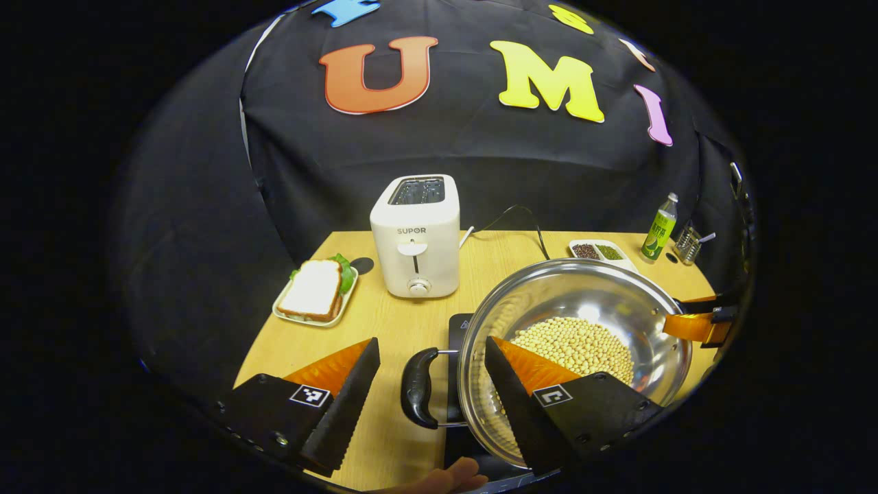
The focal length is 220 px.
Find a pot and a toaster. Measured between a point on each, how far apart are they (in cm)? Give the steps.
Pot: at (584, 289), depth ≈ 21.1 cm
Toaster: at (416, 211), depth ≈ 25.1 cm
Offset across the image ≈ 22.1 cm
Depth offset = 25.1 - 21.1 = 4.0 cm
Total distance = √(offset across the image² + depth offset²) = √(22.1² + 4.0²) = 22.5 cm
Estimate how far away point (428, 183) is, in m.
0.369
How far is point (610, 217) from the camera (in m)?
0.557
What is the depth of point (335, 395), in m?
0.072
